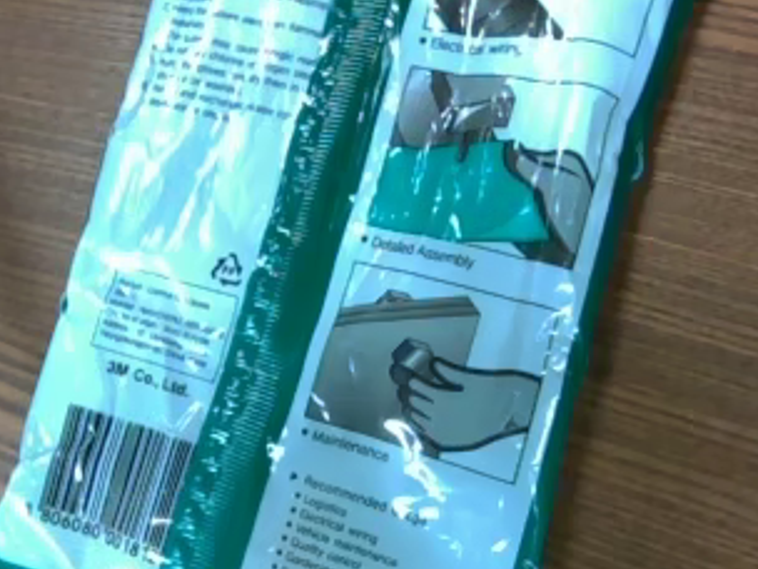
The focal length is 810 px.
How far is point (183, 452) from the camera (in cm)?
19.8
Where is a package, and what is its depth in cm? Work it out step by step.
Pixel: (265, 535)
Edge pixels: (88, 228), (585, 368)
Size in the image = √((585 − 88)² + (368 − 228)²) = 516 px
Real size ≈ 13.0 cm
Depth = focal length × real size ÷ size in the image = 810 × 13.0 ÷ 516 = 20.4 cm
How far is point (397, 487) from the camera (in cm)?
18.5
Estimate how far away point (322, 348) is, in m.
0.189
